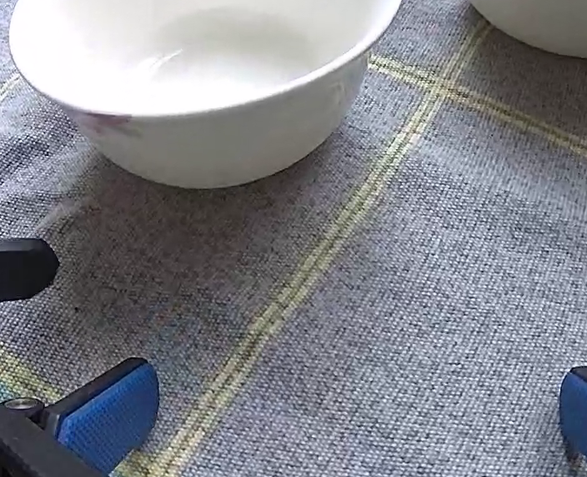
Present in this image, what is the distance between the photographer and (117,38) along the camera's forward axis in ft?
0.64

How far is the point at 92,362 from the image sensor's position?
0.16 m

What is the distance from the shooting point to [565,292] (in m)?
0.16

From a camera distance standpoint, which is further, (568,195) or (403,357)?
(568,195)

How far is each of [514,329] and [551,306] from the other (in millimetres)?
13

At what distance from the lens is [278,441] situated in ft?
0.48

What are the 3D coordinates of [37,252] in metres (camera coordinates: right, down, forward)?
(-0.065, 0.004, 0.147)

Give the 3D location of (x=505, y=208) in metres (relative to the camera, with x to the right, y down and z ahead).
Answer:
(0.063, -0.009, 0.176)

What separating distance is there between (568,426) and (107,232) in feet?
0.45

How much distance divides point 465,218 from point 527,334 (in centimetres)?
4.0

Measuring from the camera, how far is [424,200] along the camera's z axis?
18.1 cm

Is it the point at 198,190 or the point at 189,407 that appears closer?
the point at 189,407

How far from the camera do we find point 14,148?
19.8 cm

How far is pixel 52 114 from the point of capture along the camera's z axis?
207 mm

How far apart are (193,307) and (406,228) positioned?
0.211 feet

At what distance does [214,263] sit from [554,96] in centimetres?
13.1

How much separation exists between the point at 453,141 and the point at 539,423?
95 mm

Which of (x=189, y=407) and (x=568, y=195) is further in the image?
(x=568, y=195)

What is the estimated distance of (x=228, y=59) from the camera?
0.21 metres

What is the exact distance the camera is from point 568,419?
129 millimetres

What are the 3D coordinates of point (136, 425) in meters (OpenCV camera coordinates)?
(-0.034, 0.040, 0.125)
